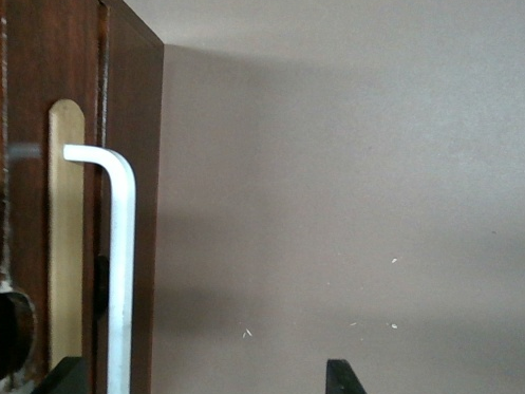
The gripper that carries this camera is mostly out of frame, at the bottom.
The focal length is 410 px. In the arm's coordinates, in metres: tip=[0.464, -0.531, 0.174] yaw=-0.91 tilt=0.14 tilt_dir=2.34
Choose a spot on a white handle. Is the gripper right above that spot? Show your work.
White handle: at (117, 297)
Where the gripper would land: (249, 277)
Offset right in the picture ≈ -0.047 m
Offset up in the picture ≈ 0.026 m, ignoring height (the point only appears below the landing spot because of the viewpoint)
Picture right, in the arm's axes = (cos(yaw), sin(yaw)) = (cos(-0.91), sin(-0.91)) = (0.614, -0.790)
Picture up, in the arm's axes = (-sin(yaw), cos(yaw)) = (0.790, 0.614)
Move = offset right × picture right + offset up × picture up = -0.047 × (0.614, -0.790) + 0.026 × (0.790, 0.614) = (-0.008, 0.053) m
Target = tip + move = (0.464, -0.531) + (-0.008, 0.053) = (0.456, -0.478) m
Distance to move = √((-0.008)² + 0.053²) = 0.054 m
Lined up (within 0.02 m)? 0.054 ≥ 0.02, so no
